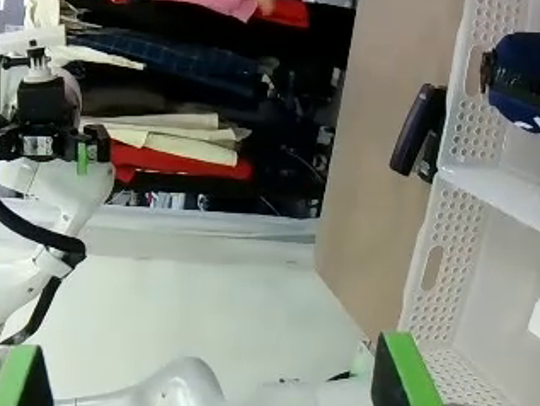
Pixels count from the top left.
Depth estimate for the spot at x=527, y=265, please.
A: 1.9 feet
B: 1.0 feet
A
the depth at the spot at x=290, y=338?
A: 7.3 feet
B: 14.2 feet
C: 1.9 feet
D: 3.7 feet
A
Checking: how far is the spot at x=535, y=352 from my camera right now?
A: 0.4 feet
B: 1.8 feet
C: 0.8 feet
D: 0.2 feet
B
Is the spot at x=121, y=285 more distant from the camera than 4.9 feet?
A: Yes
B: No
A
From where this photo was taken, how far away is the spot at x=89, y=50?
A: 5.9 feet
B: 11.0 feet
A
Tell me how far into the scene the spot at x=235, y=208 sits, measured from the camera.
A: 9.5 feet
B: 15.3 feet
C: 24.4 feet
A
